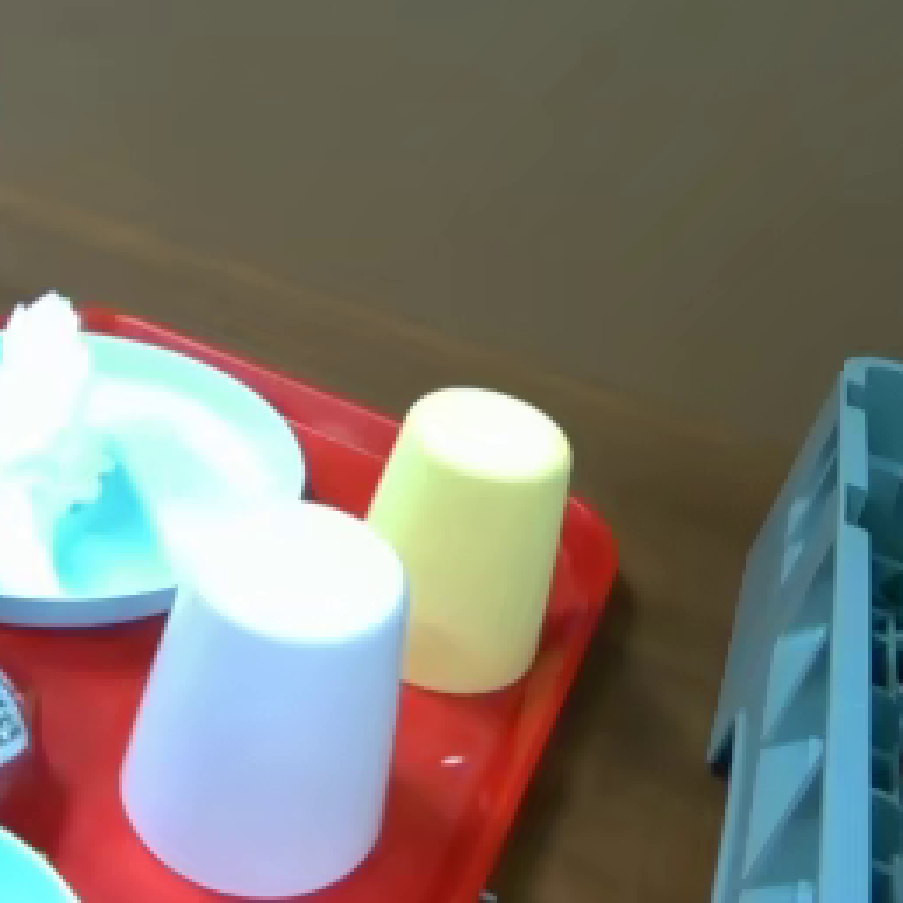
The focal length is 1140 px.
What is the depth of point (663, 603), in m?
0.452
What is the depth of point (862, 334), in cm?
58.2
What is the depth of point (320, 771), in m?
0.281
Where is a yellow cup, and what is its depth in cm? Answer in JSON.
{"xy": [470, 502], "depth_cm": 35.0}
